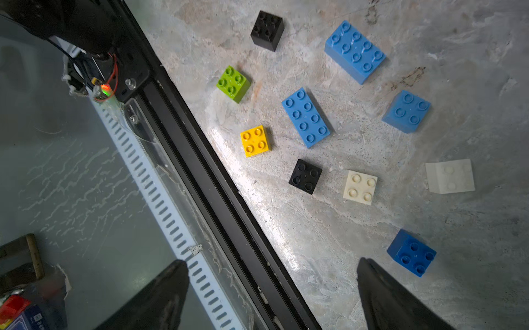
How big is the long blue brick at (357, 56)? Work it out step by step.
Physical size ≈ 6.1 cm
Opposite edges: (332, 33), (373, 70)
Size in the image = √((373 − 332)² + (70 − 33)²) = 55 px
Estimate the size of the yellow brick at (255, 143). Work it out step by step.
Physical size ≈ 3.1 cm
Opposite edges: (251, 129), (258, 153)
Size in the image = √((258 − 251)² + (153 − 129)²) = 25 px
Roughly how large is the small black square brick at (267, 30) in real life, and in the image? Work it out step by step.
Physical size ≈ 3.5 cm
Opposite edges: (254, 25), (280, 36)
Size in the image = √((280 − 254)² + (36 − 25)²) = 28 px
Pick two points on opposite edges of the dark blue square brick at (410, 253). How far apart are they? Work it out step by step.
Physical size ≈ 3.0 cm
Opposite edges: (402, 265), (419, 241)
Size in the image = √((419 − 402)² + (265 − 241)²) = 29 px
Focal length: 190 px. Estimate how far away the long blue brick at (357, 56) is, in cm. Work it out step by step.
Distance from the camera = focal length × physical size / size in the image = 190 × 6.1 / 55 = 21.1 cm
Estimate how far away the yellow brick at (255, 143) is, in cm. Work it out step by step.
Distance from the camera = focal length × physical size / size in the image = 190 × 3.1 / 25 = 23.6 cm
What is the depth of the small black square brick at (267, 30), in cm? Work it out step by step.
Distance from the camera = focal length × physical size / size in the image = 190 × 3.5 / 28 = 23.8 cm
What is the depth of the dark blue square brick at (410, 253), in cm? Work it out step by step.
Distance from the camera = focal length × physical size / size in the image = 190 × 3.0 / 29 = 19.7 cm
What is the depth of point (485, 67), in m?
0.20
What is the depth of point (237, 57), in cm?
25.5
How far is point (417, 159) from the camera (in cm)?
21.8
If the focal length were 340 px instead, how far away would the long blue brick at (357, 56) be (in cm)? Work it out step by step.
Distance from the camera = focal length × physical size / size in the image = 340 × 6.1 / 55 = 37.7 cm
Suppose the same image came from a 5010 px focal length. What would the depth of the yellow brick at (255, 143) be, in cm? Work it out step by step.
Distance from the camera = focal length × physical size / size in the image = 5010 × 3.1 / 25 = 621.2 cm
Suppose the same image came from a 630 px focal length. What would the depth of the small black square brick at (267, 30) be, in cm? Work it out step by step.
Distance from the camera = focal length × physical size / size in the image = 630 × 3.5 / 28 = 78.8 cm
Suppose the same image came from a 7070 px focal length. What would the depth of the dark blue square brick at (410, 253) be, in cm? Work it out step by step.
Distance from the camera = focal length × physical size / size in the image = 7070 × 3.0 / 29 = 731.4 cm
